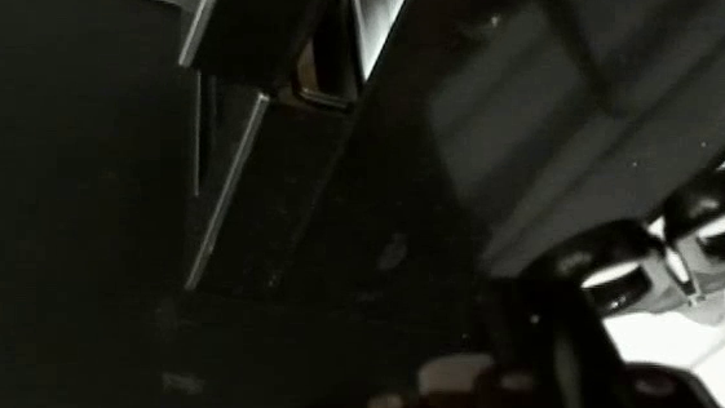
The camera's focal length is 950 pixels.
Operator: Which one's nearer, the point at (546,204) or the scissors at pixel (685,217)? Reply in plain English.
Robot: Measured from the camera, the closer of the point at (546,204) and the scissors at pixel (685,217) is the scissors at pixel (685,217).
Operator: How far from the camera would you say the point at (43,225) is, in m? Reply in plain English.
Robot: The range from the camera to the point at (43,225) is 0.442 m.
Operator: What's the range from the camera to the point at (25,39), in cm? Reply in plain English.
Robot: In this image, the depth of the point at (25,39) is roughly 53.5 cm.
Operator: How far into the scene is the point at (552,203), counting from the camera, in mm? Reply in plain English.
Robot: Seen from the camera, the point at (552,203) lies at a depth of 332 mm.
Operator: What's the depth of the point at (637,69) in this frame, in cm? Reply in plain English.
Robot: In this image, the depth of the point at (637,69) is roughly 29.4 cm.
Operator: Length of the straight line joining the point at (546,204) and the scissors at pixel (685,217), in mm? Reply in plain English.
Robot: The real-world distance between the point at (546,204) and the scissors at pixel (685,217) is approximately 179 mm.
